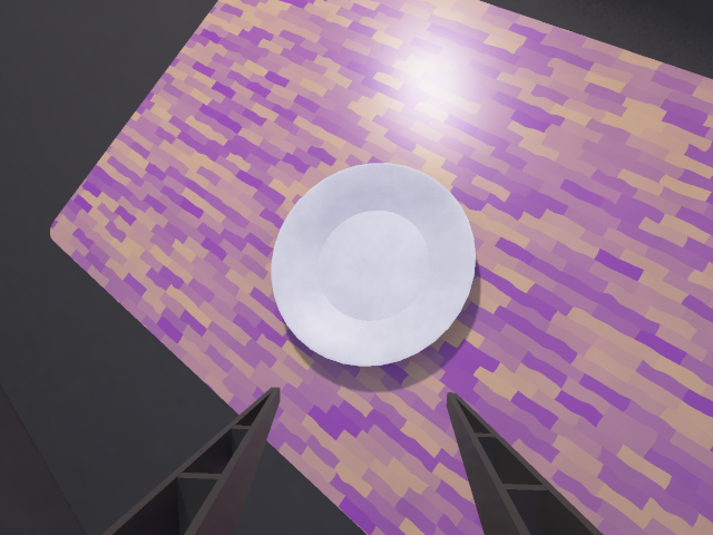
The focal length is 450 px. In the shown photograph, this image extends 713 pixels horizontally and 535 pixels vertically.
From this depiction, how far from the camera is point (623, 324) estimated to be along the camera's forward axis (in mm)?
331

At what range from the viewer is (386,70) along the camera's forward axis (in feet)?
1.460

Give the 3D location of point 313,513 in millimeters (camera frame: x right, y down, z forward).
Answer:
(-34, 194, 358)

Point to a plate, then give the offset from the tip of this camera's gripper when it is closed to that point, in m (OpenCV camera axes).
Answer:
[373, 264], offset (0.013, -0.044, 0.248)

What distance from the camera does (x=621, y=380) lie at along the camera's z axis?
0.323 meters

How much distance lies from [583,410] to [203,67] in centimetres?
50.6

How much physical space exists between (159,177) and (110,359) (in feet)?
0.638

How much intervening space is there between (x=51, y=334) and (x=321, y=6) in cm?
45.1

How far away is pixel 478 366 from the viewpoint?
0.352 m

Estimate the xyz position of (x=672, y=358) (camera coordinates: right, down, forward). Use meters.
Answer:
(0.220, 0.063, 0.317)

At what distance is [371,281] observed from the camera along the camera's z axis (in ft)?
1.277

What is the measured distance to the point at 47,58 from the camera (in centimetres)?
59.9

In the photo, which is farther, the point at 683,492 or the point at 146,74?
the point at 146,74

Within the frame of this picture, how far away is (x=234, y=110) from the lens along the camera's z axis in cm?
48.6

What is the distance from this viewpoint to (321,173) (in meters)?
0.436

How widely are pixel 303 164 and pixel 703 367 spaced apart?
36.0 centimetres

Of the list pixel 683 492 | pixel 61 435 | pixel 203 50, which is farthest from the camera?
pixel 203 50

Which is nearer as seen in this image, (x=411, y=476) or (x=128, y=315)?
(x=411, y=476)
